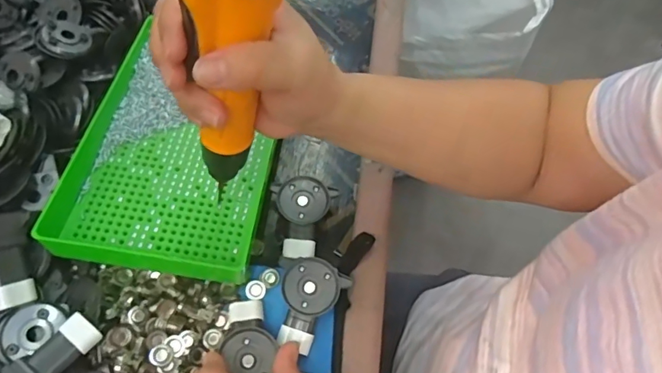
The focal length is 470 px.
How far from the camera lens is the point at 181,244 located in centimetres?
35.6

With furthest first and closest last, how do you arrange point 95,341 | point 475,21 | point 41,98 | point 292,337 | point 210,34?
1. point 475,21
2. point 41,98
3. point 292,337
4. point 95,341
5. point 210,34

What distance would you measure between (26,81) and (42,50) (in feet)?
0.100

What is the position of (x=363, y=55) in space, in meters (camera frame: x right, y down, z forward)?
(0.033, -0.136, 0.490)

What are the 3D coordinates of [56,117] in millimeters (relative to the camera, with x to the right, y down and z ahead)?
(-226, -57, 383)

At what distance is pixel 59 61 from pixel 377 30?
0.315 m

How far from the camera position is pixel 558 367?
27.7cm

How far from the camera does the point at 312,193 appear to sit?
38.9 centimetres

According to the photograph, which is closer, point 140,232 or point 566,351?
point 566,351

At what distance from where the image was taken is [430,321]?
1.621ft

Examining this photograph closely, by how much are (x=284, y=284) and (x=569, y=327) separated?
0.187 m

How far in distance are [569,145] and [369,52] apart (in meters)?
0.243

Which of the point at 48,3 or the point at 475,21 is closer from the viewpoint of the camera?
the point at 48,3

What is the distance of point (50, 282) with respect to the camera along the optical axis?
34.7cm

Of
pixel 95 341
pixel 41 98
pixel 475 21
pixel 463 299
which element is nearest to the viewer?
pixel 95 341

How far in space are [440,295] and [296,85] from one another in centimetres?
35.9

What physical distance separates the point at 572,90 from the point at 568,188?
0.072 metres

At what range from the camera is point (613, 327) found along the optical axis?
9.81 inches

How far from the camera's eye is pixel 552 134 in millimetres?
323

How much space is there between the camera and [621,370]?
0.238m

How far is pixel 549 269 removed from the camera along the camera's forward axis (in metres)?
0.353

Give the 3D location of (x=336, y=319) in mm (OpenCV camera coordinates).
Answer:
(4, 100, 361)
